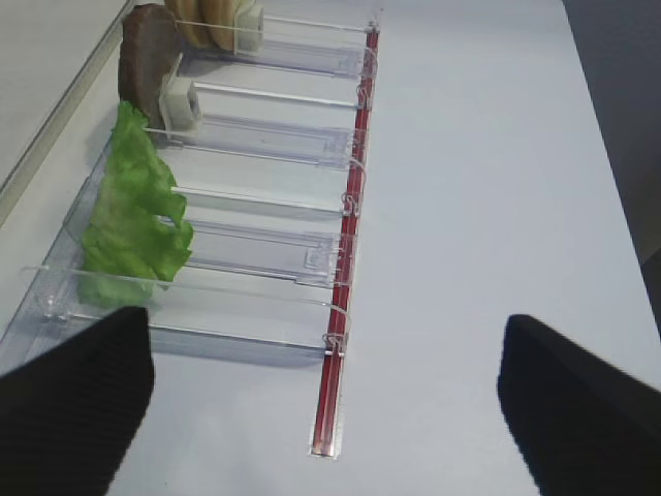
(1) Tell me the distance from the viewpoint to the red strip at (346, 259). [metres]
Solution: It's about 0.338 m away.
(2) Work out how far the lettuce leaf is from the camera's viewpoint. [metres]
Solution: The camera is 0.277 m from the lettuce leaf.
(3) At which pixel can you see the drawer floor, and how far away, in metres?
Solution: I can't spot any drawer floor.
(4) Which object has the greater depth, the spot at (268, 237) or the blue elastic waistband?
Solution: I don't see the blue elastic waistband anywhere in the frame.
